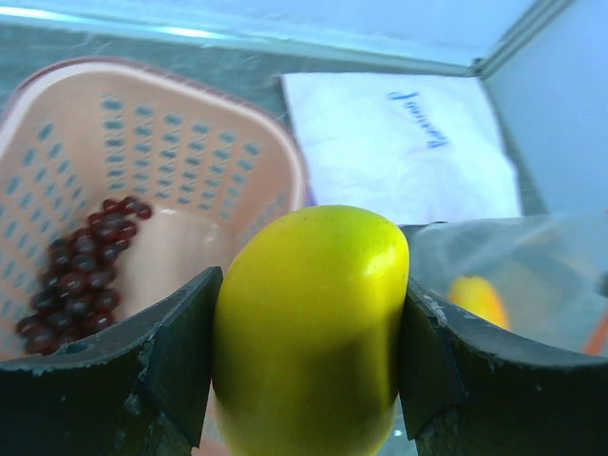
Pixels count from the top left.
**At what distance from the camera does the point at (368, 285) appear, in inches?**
Close to 4.0 in.

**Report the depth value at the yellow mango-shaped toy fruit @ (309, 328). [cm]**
Depth: 9.9 cm.

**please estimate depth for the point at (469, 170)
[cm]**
62.3 cm or so.

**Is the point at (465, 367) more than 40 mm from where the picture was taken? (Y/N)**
Y.

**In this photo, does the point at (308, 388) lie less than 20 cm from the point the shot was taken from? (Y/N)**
Y.

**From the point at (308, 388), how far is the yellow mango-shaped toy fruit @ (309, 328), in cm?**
The distance is about 1.7 cm.

